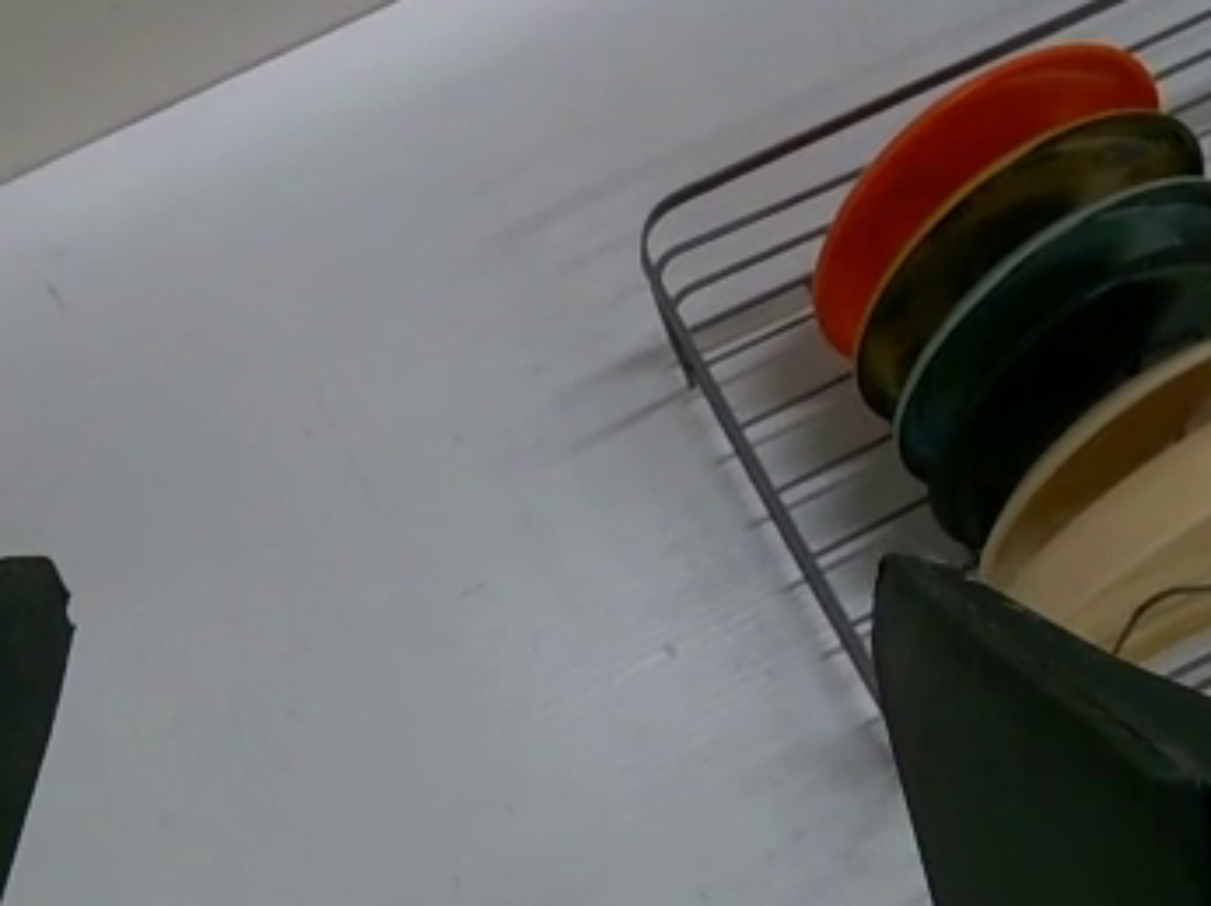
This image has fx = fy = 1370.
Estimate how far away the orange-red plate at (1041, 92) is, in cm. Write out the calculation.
Physical size ~ 13.2 cm
Edges: (814, 291), (1114, 50)
Size in pixels = sqrt((1114 - 814)**2 + (291 - 50)**2) = 385 px
Depth = focal length * physical size / size in pixels = 1370 * 13.2 / 385 = 47.0 cm
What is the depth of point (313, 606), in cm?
55.9
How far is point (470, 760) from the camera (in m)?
0.536
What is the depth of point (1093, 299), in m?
0.450
